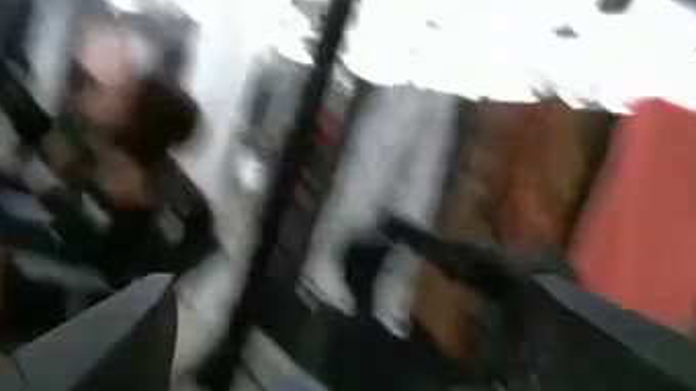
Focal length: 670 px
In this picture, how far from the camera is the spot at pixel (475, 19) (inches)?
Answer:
Around 132.0 inches.
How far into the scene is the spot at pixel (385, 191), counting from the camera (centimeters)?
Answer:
About 360.4 centimeters.
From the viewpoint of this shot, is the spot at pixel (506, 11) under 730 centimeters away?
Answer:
Yes
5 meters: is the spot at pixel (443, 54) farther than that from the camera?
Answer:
No
